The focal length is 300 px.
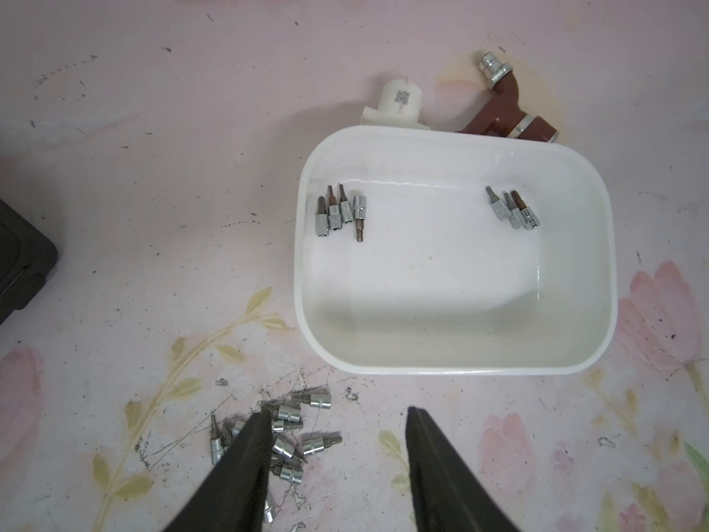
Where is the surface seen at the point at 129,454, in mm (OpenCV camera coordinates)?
(-179, 140, 231)

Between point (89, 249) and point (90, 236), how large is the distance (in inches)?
0.40

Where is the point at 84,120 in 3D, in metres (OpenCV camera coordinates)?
(-0.233, -0.118, 0.243)

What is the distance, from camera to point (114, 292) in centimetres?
23.8

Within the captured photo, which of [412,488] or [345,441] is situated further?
[345,441]

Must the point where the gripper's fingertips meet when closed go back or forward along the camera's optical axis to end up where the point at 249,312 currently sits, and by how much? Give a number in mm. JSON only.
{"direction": "forward", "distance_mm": 159}

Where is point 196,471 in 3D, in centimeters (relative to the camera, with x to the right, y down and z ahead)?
(-12.8, 15.6, 23.9)

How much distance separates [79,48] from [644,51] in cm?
57.7

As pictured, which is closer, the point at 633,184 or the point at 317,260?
the point at 317,260

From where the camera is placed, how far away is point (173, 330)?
24.3 centimetres

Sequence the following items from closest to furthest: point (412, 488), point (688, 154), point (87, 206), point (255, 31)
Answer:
point (412, 488) < point (87, 206) < point (255, 31) < point (688, 154)

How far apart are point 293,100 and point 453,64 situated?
0.551 feet

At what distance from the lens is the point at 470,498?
6.4cm

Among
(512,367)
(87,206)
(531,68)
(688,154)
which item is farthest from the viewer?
(688,154)

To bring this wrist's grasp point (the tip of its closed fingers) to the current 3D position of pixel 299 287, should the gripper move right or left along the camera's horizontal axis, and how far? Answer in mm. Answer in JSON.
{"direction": "left", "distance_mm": 32}

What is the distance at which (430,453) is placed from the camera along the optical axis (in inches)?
3.03

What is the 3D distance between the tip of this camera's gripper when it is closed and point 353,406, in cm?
18.0

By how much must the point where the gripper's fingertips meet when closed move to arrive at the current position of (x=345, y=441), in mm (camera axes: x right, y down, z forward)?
(-3, 93, 165)

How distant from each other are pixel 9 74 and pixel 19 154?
0.221 feet

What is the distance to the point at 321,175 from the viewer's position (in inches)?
9.68

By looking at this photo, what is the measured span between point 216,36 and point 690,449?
1.938ft

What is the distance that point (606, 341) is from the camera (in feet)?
0.77

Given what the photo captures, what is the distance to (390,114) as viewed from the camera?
0.25 m

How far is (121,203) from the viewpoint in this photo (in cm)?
24.4

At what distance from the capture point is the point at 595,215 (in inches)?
9.82
